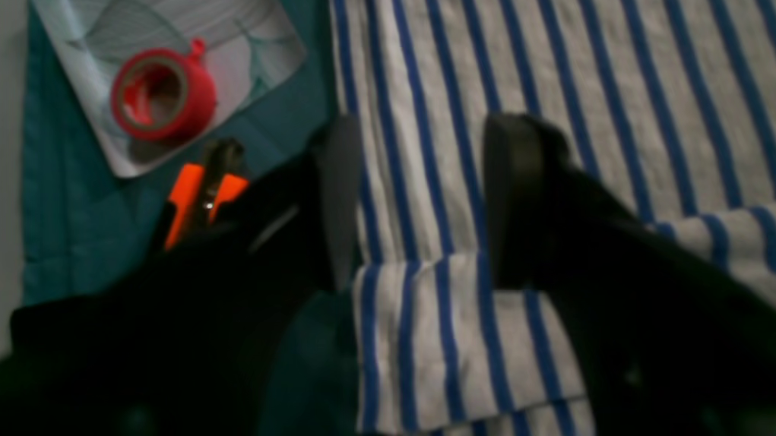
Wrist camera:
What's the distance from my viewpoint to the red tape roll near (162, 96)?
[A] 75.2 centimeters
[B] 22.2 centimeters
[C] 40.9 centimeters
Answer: [B] 22.2 centimeters
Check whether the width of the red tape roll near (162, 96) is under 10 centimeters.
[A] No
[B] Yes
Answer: [B] Yes
